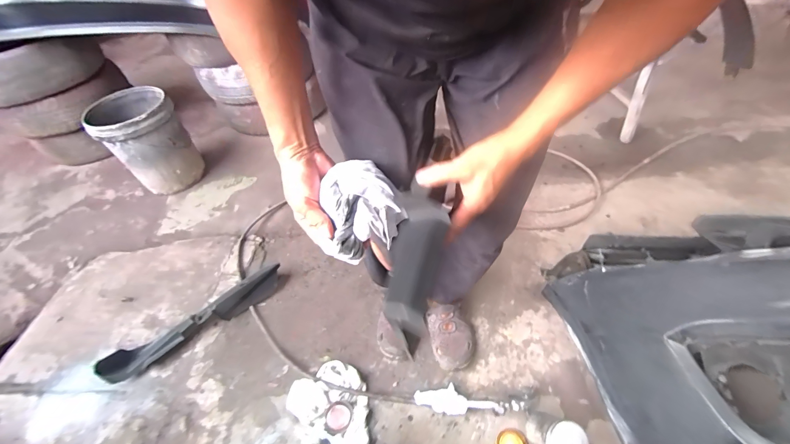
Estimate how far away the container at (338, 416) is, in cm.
78.3
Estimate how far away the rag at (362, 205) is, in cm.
44.6
